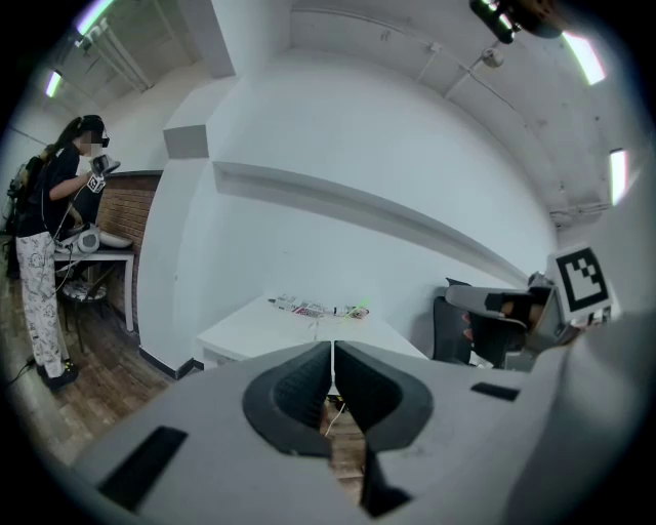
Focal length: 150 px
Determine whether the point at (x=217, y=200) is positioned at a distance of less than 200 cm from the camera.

Yes

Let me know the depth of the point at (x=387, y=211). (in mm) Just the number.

1000

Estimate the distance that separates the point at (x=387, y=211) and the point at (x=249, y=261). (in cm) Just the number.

97.4

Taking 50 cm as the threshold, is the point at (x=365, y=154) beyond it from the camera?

Yes

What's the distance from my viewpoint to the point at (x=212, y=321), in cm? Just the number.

88.3

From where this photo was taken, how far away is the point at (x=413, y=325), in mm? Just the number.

1033

